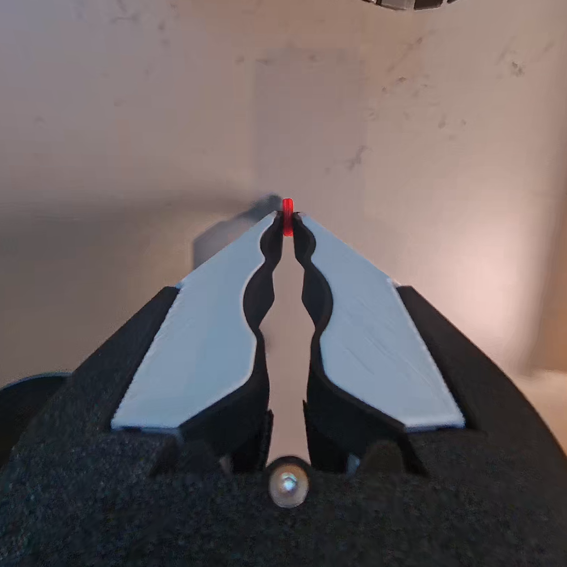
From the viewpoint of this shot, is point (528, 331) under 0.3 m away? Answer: Yes
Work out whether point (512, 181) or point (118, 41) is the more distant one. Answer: Point (512, 181)
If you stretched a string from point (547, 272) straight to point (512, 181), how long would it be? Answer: 0.049 m
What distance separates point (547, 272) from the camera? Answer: 0.172 m
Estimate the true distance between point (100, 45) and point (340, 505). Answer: 0.171 m
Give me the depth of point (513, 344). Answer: 0.180 m
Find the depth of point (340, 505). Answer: 0.052 m
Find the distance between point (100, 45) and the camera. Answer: 0.137 m
